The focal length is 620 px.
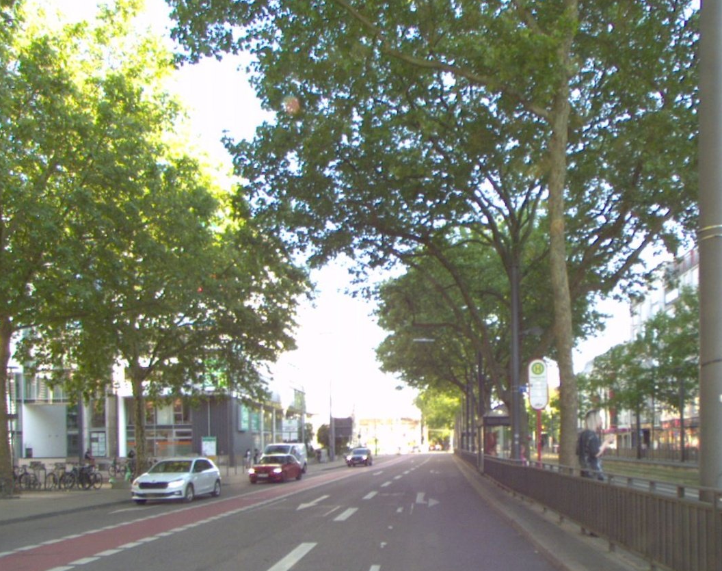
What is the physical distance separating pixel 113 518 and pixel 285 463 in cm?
1436

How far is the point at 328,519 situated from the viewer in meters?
13.8

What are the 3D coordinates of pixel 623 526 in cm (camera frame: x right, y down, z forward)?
(299, 267, 648)

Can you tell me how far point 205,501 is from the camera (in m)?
20.3

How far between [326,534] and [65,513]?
923cm

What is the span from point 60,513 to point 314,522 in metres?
7.86

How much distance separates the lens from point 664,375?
4334 cm

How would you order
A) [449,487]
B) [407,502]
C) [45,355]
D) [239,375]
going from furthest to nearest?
[239,375] > [45,355] > [449,487] > [407,502]

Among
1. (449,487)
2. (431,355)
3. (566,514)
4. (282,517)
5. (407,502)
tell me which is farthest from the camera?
(431,355)

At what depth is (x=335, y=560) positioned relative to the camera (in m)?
8.56

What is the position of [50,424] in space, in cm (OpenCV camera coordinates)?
(-3463, 1559, 7055)

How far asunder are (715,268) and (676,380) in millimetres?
43589

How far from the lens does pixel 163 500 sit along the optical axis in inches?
731

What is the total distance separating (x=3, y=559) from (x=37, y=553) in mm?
512

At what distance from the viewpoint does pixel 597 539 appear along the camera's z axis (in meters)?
7.54

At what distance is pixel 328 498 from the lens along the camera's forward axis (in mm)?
19562

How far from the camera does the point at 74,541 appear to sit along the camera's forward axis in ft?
38.7

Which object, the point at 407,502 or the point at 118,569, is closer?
the point at 118,569

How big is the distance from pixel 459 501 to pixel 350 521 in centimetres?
489

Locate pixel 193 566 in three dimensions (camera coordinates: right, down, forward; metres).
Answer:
(-2.49, 4.06, 8.61)

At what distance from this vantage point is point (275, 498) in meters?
20.4

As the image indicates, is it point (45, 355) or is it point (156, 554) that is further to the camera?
point (45, 355)

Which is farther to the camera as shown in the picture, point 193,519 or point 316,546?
point 193,519
